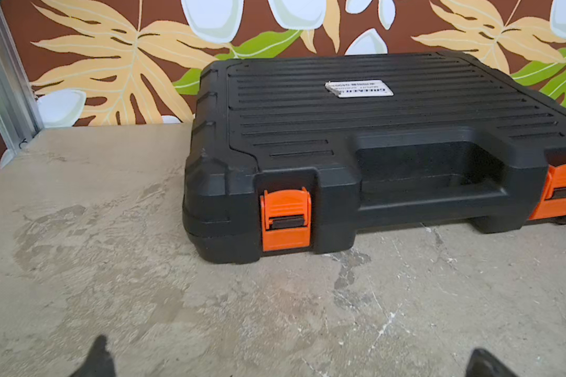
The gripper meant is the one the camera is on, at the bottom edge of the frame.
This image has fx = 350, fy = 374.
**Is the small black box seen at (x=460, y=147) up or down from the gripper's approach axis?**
Down.

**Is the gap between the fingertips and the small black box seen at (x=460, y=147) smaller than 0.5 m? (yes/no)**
Yes.

